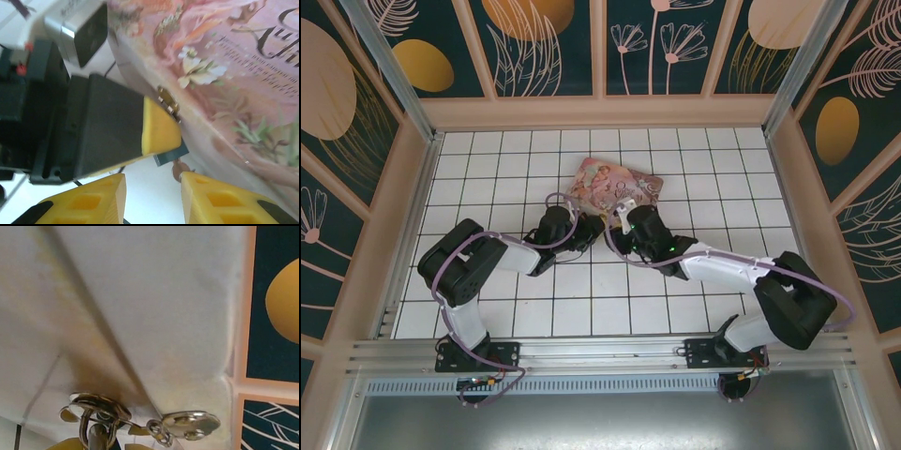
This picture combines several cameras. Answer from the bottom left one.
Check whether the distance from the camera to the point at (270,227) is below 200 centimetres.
yes
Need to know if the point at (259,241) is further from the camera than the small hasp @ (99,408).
yes
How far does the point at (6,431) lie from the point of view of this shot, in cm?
14.8 centimetres
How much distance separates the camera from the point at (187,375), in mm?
62 millimetres
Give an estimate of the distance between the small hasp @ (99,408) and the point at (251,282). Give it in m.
0.658 metres
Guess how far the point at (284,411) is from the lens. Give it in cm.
64.2 centimetres
